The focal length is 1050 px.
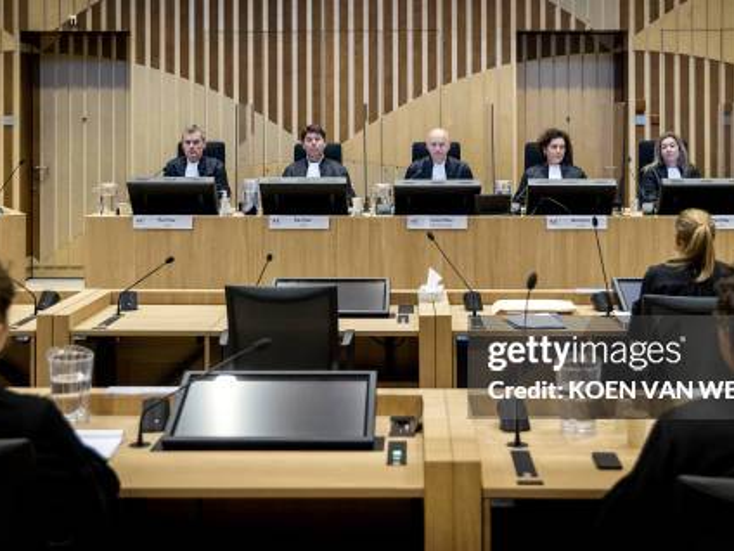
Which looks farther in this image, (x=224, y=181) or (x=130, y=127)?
(x=130, y=127)

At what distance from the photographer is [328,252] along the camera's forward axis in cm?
509

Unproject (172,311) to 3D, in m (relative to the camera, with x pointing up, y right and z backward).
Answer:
(-0.15, -0.85, -4.60)

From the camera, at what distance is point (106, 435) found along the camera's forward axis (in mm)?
2470

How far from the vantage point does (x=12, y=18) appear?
8.94 m

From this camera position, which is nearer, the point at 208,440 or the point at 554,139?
the point at 208,440

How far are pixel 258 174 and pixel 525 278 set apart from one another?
4403mm

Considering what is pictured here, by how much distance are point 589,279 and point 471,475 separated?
10.4ft

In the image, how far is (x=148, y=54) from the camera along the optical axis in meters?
9.02

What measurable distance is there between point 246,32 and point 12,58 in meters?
1.99

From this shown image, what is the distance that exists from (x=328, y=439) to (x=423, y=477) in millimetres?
327

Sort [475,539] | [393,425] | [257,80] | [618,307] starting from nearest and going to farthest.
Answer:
[475,539], [393,425], [618,307], [257,80]

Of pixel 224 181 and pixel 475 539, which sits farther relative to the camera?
pixel 224 181

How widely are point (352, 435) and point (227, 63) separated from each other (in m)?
7.12

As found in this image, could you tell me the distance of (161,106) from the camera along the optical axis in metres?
9.08

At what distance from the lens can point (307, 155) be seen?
7.10m

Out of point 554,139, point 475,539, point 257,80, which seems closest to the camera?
point 475,539

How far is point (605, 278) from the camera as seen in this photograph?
504 cm

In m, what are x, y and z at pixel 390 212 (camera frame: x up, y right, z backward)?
(0.33, 0.12, -5.51)

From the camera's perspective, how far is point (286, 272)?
5.10m

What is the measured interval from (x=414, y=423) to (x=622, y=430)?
0.50m

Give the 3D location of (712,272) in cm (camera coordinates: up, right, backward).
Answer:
(1, 127, -386)

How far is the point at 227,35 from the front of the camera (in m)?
9.05
